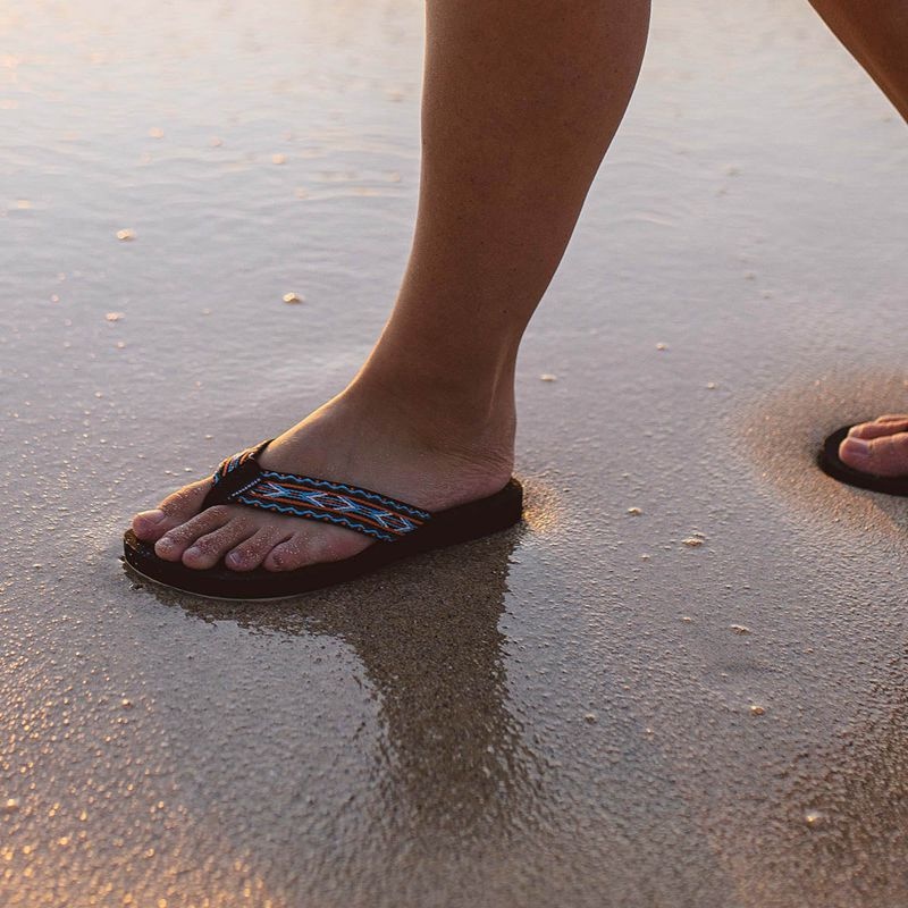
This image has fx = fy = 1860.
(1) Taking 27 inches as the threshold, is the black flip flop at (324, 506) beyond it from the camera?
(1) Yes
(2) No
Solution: (1)
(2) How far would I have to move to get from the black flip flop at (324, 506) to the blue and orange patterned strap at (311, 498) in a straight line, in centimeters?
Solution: 1.0 centimeters
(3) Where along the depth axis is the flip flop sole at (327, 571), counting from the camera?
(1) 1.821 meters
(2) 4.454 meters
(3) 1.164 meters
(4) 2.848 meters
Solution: (3)
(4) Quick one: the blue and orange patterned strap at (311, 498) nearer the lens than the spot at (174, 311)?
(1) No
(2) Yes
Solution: (2)
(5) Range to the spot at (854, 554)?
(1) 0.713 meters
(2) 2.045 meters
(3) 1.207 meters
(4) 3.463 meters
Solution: (3)
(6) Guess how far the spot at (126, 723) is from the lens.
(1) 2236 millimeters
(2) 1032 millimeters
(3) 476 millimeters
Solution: (2)
